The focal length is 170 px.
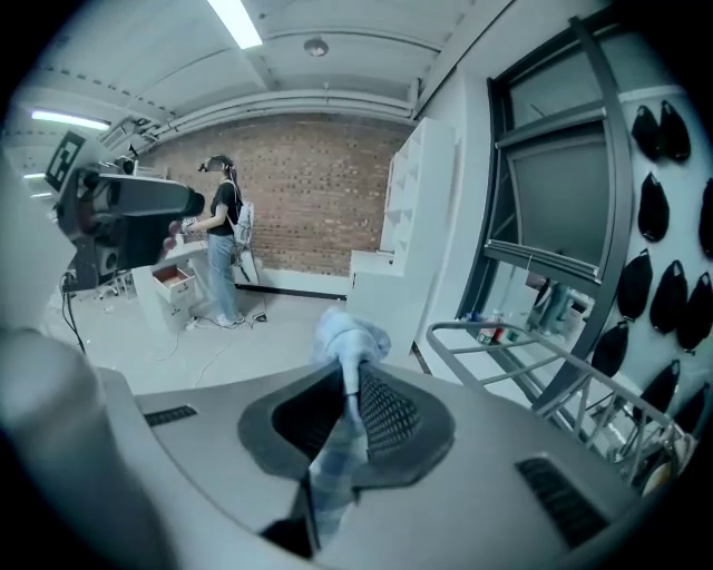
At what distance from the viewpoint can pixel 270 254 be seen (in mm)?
2222

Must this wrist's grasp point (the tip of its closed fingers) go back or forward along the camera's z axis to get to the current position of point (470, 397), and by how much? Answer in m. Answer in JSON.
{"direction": "back", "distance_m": 0.050}

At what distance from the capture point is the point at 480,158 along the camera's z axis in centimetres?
90.8

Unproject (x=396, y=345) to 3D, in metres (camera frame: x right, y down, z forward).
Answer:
(0.382, 0.595, 1.401)

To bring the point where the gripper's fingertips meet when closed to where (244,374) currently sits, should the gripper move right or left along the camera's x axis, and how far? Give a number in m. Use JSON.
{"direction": "left", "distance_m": 0.814}

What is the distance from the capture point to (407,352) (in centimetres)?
143.5

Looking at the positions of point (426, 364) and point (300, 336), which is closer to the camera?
point (426, 364)

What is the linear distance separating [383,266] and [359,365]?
136.2 centimetres

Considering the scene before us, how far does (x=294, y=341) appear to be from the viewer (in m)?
1.509

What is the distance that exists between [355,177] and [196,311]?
2.568 metres

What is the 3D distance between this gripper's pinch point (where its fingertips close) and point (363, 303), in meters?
1.162

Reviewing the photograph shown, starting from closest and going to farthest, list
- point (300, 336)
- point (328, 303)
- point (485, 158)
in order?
point (485, 158)
point (300, 336)
point (328, 303)

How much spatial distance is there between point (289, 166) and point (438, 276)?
2147 millimetres

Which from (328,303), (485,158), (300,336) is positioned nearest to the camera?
(485,158)

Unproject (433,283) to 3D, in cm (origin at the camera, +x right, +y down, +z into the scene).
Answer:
(64.3, 3.9, 125.6)

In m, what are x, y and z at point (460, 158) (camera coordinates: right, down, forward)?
(0.784, -0.871, 0.945)

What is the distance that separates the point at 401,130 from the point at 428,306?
221.3 cm

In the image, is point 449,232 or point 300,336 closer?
point 449,232

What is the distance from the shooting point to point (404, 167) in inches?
53.91

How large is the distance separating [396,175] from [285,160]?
1.404 m

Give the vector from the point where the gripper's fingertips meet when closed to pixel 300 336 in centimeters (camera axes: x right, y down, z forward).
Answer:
(-51.2, 52.7, 147.0)

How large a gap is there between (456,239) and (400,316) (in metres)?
0.729

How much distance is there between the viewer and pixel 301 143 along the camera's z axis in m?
1.759

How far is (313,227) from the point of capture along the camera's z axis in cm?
213.0

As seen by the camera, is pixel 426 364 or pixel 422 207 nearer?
pixel 422 207

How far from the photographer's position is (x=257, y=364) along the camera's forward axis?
45.98 inches

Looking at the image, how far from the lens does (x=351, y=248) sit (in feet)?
7.328
